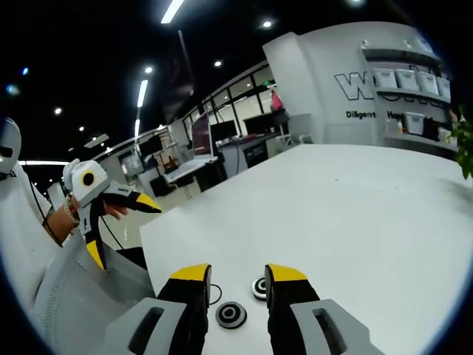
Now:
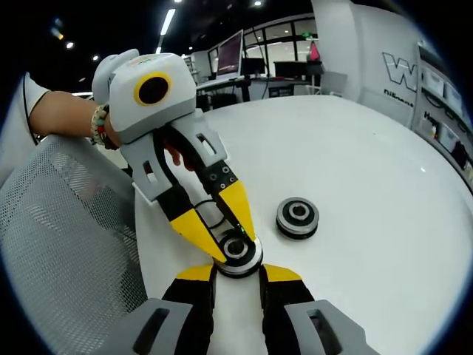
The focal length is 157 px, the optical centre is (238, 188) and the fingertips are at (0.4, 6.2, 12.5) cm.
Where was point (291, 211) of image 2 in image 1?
[260, 286]
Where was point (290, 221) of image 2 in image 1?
[260, 292]
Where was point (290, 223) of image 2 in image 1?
[261, 293]
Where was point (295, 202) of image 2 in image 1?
[264, 278]
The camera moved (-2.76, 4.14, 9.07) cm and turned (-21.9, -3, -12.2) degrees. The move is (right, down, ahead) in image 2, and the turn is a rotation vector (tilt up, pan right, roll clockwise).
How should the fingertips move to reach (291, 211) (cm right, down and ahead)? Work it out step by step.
Same point in image 1: (260, 286)
Lens distortion: large, but it mostly cancels out here
Without the rotation = (260, 286) rotated by (21.9, 3, 12.2) degrees = (252, 219)
Parallax in x = 252 - 291 = -39 px
Pixels from centre = 252 - 238 = 14 px
Depth = (focal length * move right - pixels from centre * move ahead) / parallax = (157 * (-2.76) - 14 * 9.07) / (-39) = (-433.32 - 126.98) / (-39) = -560.3 / (-39) = 14.4 cm
Right of the camera ≈ 5.1 cm
Down from the camera ≈ 2.2 cm
From the fingertips = (right, down, depth) - fingertips = (5.1, 2.2, 14.4) - (0.4, 6.2, 12.5) = (4.7, -4.0, 1.9) cm
Between the fingers? no
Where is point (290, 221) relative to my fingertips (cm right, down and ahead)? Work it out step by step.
Same point in image 1: (260, 292)
Lens distortion: large, but it mostly cancels out here
Without the rotation = (260, 292) rotated by (21.9, 3, 12.2) degrees = (251, 224)
Parallax in x = 251 - 290 = -39 px
Pixels from centre = 251 - 238 = 13 px
Depth = (focal length * move right - pixels from centre * move ahead) / parallax = (157 * (-2.76) - 13 * 9.07) / (-39) = (-433.32 - 117.91) / (-39) = -551.23 / (-39) = 14.1 cm
Right of the camera ≈ 4.9 cm
Down from the camera ≈ 3.2 cm
From the fingertips = (right, down, depth) - fingertips = (4.9, 3.2, 14.1) - (0.4, 6.2, 12.5) = (4.5, -3.0, 1.6) cm
Between the fingers? no
